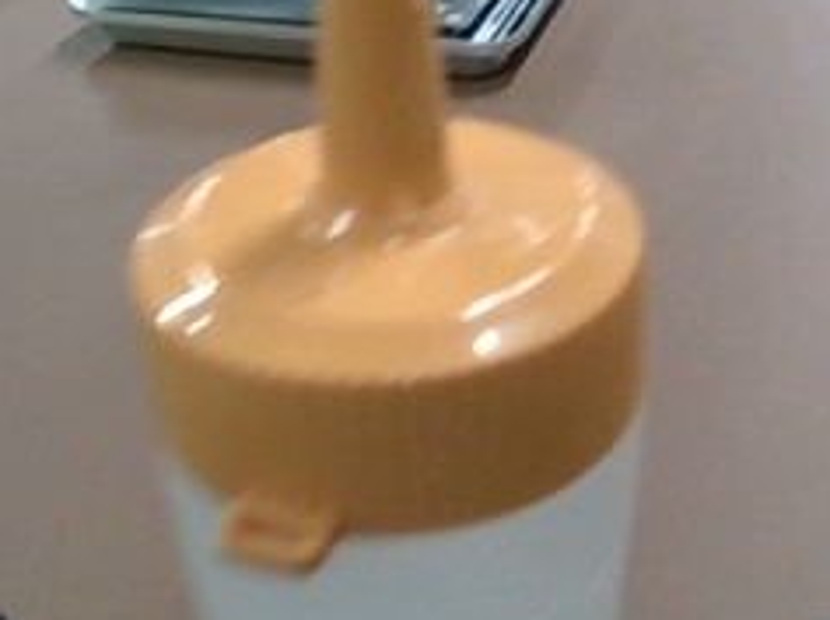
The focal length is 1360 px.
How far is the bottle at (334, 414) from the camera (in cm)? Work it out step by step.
Real size ≈ 4.6 cm
Edges: (163, 419), (639, 406)
Size in the image = √((639 − 163)² + (419 − 406)²) = 476 px
Depth = focal length × real size ÷ size in the image = 1360 × 4.6 ÷ 476 = 13.1 cm
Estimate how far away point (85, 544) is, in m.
0.319
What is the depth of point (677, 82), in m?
0.546
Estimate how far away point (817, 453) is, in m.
0.342
